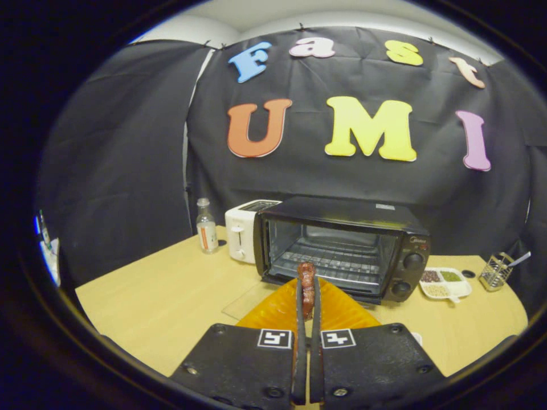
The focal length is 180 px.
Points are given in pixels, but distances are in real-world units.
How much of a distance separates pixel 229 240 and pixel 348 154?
514 mm

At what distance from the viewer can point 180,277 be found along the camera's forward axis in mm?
405

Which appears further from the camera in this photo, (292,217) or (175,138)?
(175,138)

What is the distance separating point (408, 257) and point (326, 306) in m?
0.23

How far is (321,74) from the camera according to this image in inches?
22.81

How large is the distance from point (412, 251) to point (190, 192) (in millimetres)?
961

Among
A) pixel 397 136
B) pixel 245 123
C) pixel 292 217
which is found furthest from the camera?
pixel 245 123

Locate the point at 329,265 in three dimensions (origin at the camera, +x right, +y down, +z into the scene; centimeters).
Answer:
(12.8, 16.4, 39.7)

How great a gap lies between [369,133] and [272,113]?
1.329 ft

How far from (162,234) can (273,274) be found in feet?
2.20

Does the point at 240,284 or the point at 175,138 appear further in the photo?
the point at 175,138

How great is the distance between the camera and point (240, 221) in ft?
1.52

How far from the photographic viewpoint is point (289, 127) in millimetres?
668

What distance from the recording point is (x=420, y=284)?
293 millimetres

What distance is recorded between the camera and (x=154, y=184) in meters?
0.71

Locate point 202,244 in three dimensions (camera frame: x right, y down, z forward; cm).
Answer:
(-23.1, 14.0, 54.2)

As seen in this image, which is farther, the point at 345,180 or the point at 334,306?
the point at 345,180

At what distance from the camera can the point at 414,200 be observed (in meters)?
0.51

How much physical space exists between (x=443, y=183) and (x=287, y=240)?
0.60 metres

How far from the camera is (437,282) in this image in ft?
0.87

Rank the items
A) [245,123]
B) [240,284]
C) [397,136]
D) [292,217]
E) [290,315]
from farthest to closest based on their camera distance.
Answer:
[245,123] → [397,136] → [240,284] → [292,217] → [290,315]

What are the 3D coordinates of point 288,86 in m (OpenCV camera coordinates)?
(0.032, -0.594, 0.640)

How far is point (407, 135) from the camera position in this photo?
490mm
